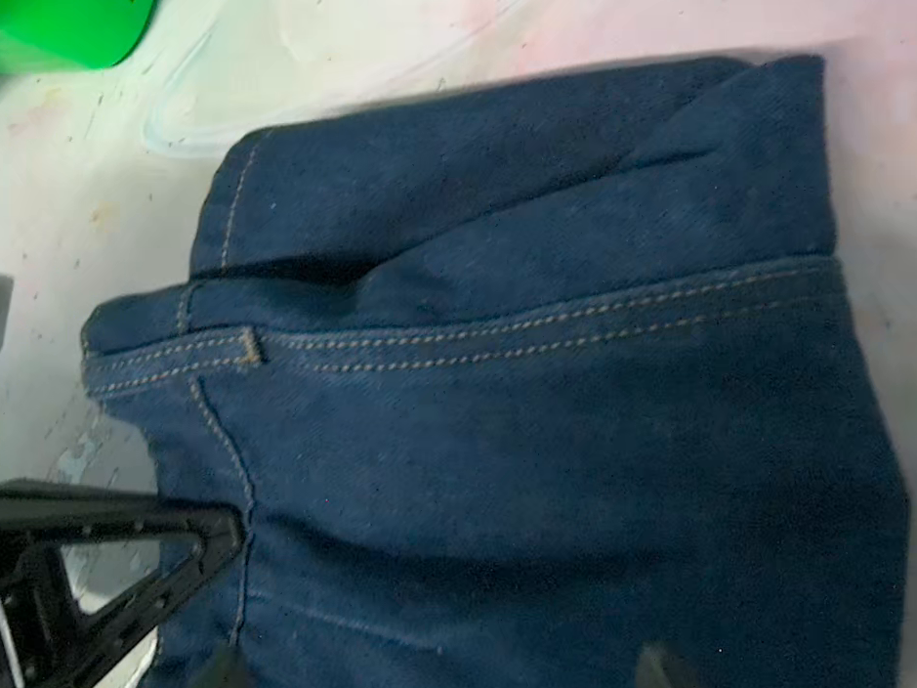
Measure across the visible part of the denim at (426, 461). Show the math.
Physical span ≈ 21.7 cm
Edge pixels: (157, 466), (892, 454)
Span in the image = √((892 - 157)² + (466 - 454)²) = 735 px
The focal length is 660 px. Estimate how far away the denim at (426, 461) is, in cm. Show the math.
Depth = focal length · physical span / span in the image = 660 · 21.7 / 735 = 19.5 cm
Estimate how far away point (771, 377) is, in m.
0.161
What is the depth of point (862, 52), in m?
0.191
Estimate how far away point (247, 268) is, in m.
0.227
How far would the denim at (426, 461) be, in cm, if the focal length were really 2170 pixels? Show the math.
Depth = focal length · physical span / span in the image = 2170 · 21.7 / 735 = 64.1 cm
